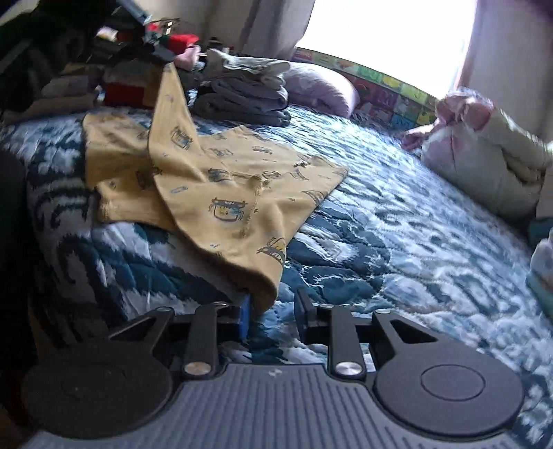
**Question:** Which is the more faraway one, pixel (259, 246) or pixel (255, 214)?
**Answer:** pixel (255, 214)

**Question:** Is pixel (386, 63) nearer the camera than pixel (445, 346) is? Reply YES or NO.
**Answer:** NO

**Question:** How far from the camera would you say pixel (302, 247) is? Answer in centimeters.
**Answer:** 21.9

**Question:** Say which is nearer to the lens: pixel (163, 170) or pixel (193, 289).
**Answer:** pixel (193, 289)

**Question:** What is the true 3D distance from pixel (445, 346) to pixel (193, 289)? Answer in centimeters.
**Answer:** 14.6

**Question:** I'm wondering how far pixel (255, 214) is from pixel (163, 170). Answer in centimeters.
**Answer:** 11.2

